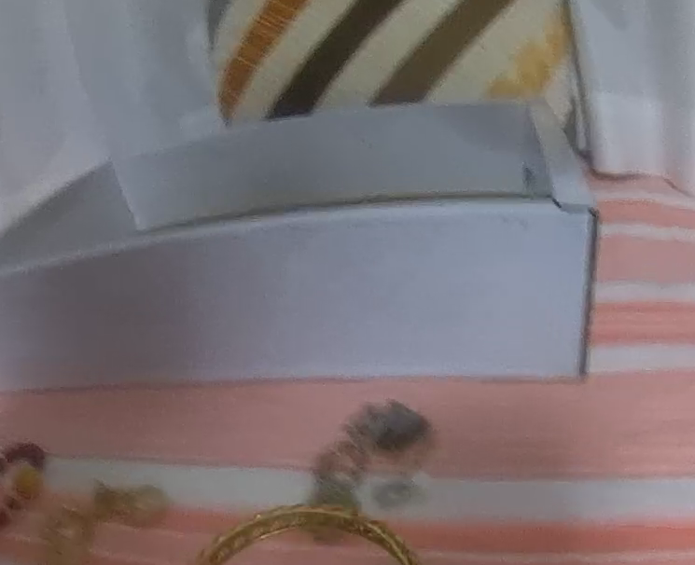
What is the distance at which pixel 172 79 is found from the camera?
658 mm

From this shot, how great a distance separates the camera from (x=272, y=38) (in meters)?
0.566

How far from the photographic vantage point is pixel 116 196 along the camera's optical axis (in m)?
0.630

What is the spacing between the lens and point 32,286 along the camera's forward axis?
337 mm

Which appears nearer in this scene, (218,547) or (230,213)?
(218,547)

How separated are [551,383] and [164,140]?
0.571 metres

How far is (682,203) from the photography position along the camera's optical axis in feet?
1.625

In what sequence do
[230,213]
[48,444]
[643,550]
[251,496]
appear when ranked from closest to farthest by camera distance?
[643,550]
[251,496]
[48,444]
[230,213]

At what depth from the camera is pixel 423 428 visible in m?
0.261

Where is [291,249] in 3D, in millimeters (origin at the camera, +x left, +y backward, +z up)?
(28, -288, 17)

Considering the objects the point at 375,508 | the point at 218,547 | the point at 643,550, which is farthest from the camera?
the point at 375,508

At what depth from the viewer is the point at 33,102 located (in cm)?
68.5

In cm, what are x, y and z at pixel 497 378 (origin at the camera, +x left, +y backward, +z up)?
(-8.1, -29.9, -5.0)

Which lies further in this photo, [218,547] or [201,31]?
[201,31]

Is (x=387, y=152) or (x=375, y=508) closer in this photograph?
(x=375, y=508)

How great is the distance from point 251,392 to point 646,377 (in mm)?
223

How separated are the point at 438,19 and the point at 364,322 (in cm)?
37.4

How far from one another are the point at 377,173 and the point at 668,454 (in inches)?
16.31

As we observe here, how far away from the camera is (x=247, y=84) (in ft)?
1.924

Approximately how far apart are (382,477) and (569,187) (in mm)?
167

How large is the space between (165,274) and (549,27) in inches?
17.56

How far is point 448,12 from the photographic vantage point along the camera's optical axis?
524 millimetres

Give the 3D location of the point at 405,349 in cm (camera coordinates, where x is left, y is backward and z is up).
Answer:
(-3.1, -30.4, -3.5)
